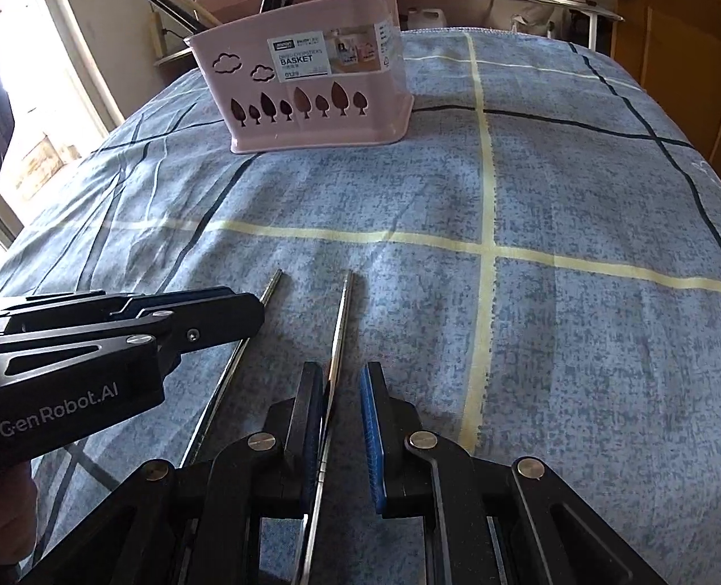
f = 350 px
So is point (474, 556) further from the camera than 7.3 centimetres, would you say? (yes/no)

no

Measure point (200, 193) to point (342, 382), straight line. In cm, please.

18 centimetres

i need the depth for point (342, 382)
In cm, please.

The camera is 13 centimetres from point (342, 382).

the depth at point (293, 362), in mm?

Somewhere near 138 millimetres.

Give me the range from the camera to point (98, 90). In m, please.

0.96 metres, roughly.

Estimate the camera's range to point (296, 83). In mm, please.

206 millimetres or so.

